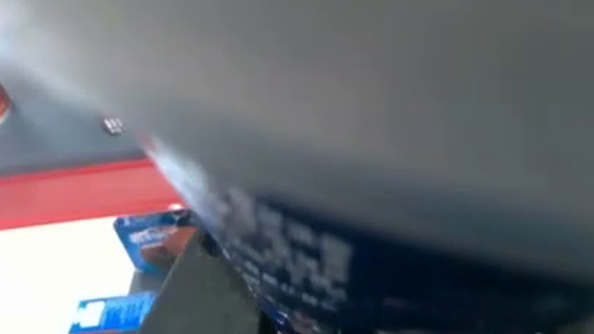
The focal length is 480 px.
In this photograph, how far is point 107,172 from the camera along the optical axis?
33.4 cm

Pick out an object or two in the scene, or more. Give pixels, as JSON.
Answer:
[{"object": "dark blue package", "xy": [294, 272]}]

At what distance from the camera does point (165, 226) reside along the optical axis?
2.035ft

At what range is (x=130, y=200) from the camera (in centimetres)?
34.6

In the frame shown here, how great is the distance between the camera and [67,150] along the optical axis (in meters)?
0.344

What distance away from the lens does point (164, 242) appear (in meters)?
0.638

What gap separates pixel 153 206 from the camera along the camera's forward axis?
1.144ft

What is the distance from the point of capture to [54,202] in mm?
347
